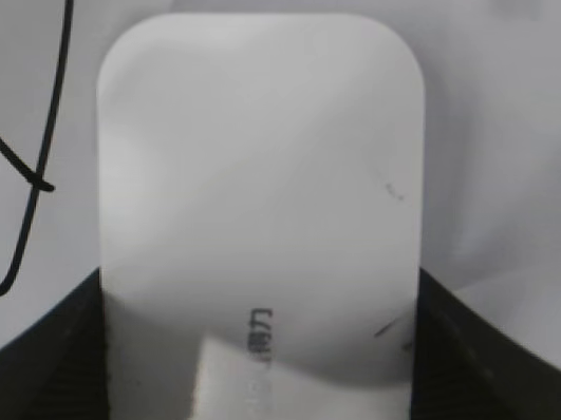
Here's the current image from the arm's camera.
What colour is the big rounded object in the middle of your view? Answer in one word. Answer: White
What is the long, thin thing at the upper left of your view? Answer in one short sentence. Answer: It looks like a thin black cord or wire.
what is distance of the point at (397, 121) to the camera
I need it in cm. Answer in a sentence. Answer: In this image, the depth of the point at (397, 121) is roughly 9.6 cm.
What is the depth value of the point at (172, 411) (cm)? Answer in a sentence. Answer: The point at (172, 411) lies at roughly 10.4 cm from the camera.
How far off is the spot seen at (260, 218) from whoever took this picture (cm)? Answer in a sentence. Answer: Measured from the camera, the spot seen at (260, 218) is 9.8 cm away.
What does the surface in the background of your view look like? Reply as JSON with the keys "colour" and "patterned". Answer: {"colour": "grey", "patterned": false}
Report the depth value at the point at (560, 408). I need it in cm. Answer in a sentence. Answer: The camera is separated from the point at (560, 408) by 6.9 cm.
